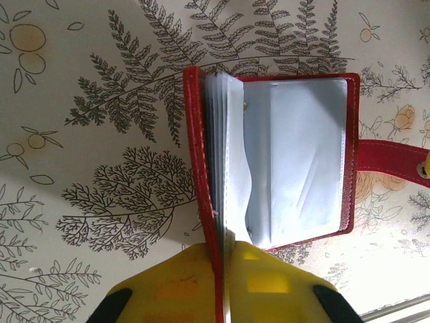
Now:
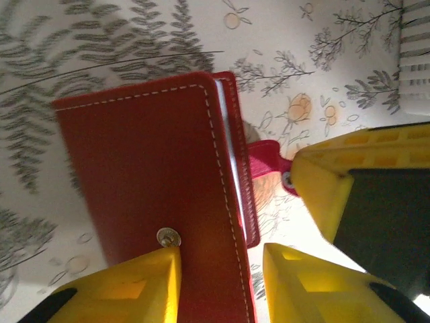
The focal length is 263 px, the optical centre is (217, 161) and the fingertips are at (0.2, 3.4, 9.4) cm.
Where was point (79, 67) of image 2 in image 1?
[253, 55]
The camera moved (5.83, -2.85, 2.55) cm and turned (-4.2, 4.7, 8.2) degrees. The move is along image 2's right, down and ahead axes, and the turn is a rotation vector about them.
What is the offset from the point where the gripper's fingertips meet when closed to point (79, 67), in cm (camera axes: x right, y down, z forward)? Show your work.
Match in image 1: (253, 55)
Lens distortion: small
With the camera's turn undone = (253, 55) rotated by (4.2, -4.7, -8.2) degrees = (215, 30)
Disparity in x = 215 − 79 = 136 px
Pixels from centre = 215 − 217 = -2 px
Depth = (focal length × move right − pixels from centre × move ahead) / disparity = (263 × 5.83 − (-2) × 2.55) / 136 = (1533.29 − (-5.1)) / 136 = 1538.39 / 136 = 11.3 cm
Right of the camera = (x − centre x) × depth / focal length = (79 − 217) × 11.3 / 263 = -5.9 cm
Down from the camera = (y − centre y) × depth / focal length = (67 − 161) × 11.3 / 263 = -4.0 cm
From the fingertips = (right, down, depth) − fingertips = (-5.9, -4.0, 11.3) − (0.2, 3.4, 9.4) = (-6.1, -7.4, 1.9) cm
Between the fingers? no
